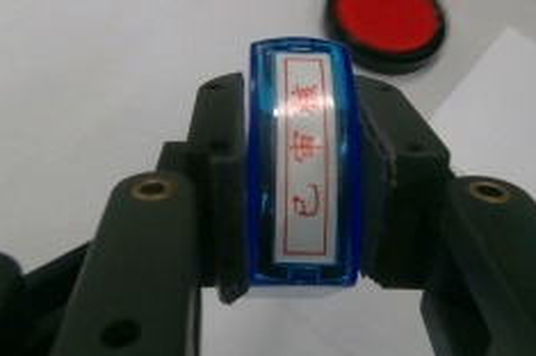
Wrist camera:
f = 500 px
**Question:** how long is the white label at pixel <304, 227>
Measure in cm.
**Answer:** Around 4.5 centimetres.

